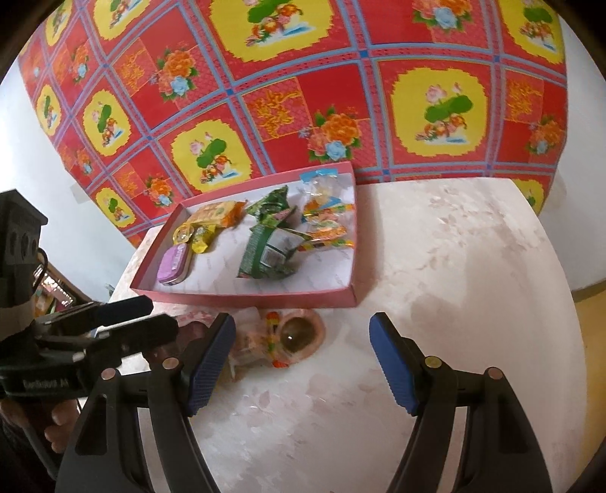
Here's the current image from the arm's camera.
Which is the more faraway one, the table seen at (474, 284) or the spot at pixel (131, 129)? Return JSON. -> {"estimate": "spot at pixel (131, 129)"}
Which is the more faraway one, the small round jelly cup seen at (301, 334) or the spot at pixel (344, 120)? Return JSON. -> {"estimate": "spot at pixel (344, 120)"}
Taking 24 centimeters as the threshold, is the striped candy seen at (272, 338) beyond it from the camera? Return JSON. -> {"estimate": false}
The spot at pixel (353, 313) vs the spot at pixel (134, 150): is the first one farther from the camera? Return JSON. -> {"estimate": false}
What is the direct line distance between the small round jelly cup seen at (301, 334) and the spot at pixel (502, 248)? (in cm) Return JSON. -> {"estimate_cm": 19.5}
